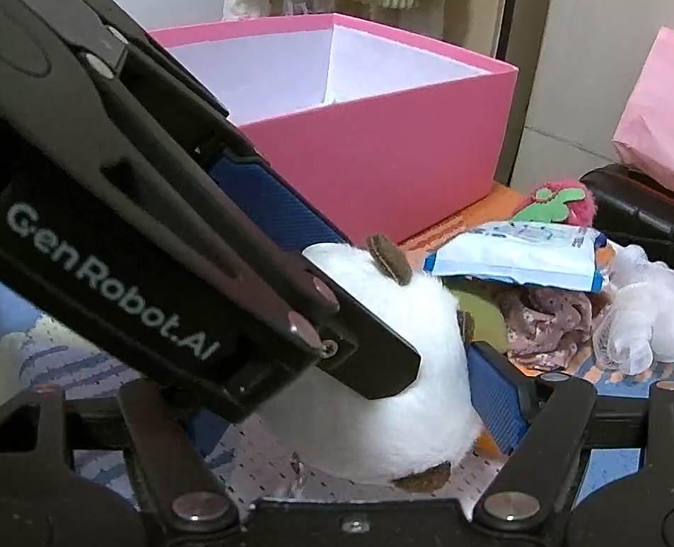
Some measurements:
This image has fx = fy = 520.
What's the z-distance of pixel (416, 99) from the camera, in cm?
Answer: Around 27.6 centimeters.
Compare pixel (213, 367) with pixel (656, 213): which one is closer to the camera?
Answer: Pixel (213, 367).
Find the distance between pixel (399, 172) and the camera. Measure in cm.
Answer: Around 30.0 centimeters.
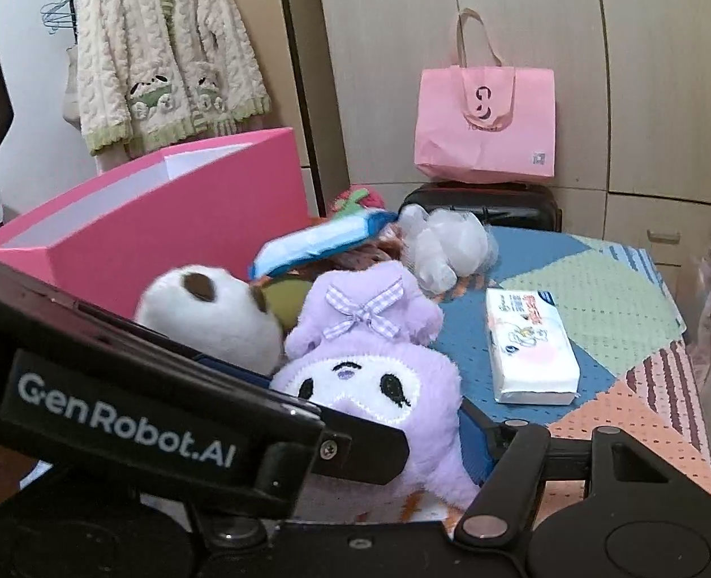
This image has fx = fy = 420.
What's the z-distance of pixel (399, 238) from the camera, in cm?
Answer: Around 28.9 centimeters.
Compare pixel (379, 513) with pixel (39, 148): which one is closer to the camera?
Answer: Pixel (379, 513).
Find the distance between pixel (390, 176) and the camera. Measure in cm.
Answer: Around 111.2 centimeters.
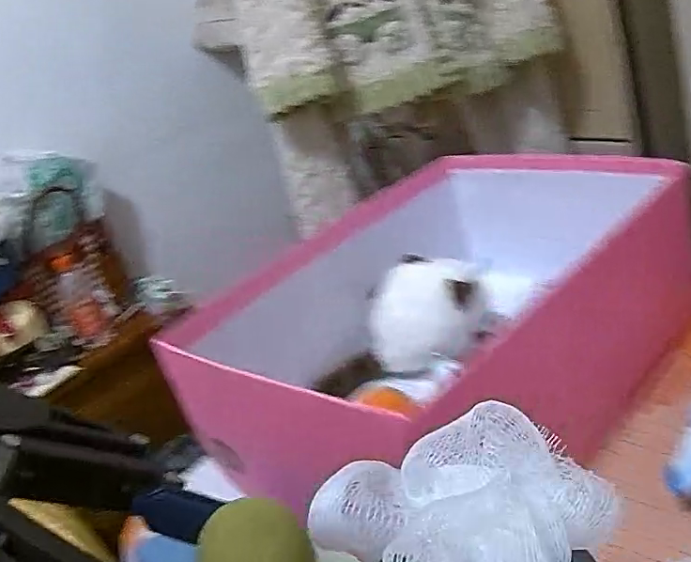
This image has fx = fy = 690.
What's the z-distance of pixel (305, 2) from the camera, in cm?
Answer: Around 100.6 centimeters.
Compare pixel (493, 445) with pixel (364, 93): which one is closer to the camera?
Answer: Pixel (493, 445).
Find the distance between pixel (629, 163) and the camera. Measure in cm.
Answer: Around 43.8 centimeters.
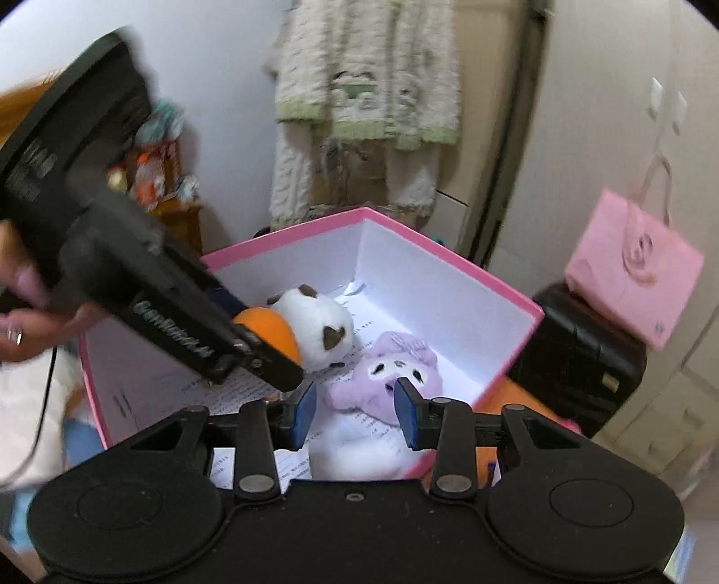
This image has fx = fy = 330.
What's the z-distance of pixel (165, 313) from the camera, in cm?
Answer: Around 10.3 centimeters.
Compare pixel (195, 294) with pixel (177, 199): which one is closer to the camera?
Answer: Pixel (195, 294).
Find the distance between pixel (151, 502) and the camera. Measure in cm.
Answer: Around 4.4 centimeters.
